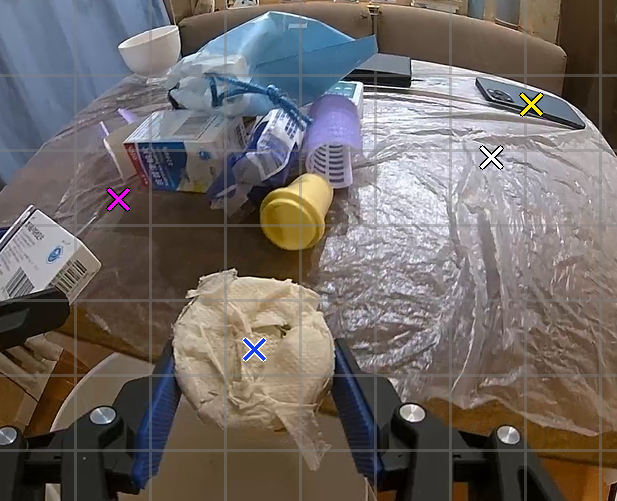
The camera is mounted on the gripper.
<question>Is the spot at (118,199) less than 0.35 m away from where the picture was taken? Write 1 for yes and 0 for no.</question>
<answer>1</answer>
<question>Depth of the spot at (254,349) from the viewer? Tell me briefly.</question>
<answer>0.102 m.</answer>
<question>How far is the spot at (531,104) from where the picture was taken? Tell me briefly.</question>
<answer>It's roughly 0.317 m from the lens.</answer>
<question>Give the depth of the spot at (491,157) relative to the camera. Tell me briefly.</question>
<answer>It's 0.252 m away.</answer>
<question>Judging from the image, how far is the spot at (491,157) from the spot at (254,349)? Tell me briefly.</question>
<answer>It comes to 0.253 m.</answer>
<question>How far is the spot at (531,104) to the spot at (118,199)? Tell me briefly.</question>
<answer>0.444 m or so.</answer>
